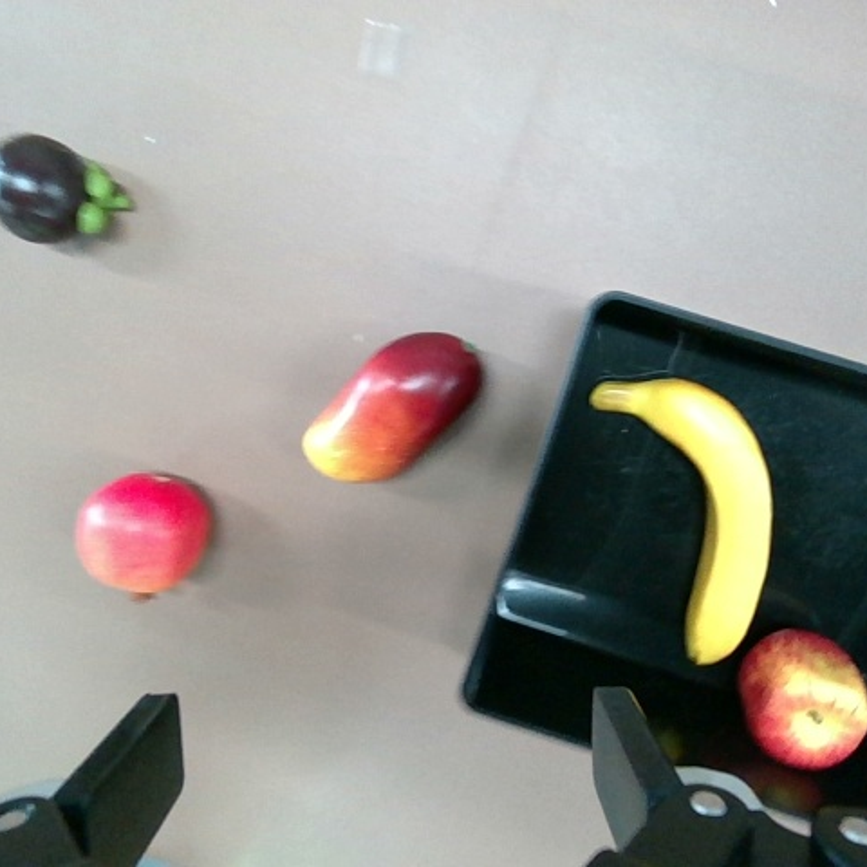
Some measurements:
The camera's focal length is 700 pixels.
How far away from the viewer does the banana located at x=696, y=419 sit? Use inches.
15.6 in
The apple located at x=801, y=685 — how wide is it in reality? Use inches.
2.7 in
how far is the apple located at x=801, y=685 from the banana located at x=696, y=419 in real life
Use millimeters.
166 mm
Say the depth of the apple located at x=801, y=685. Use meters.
0.402 m
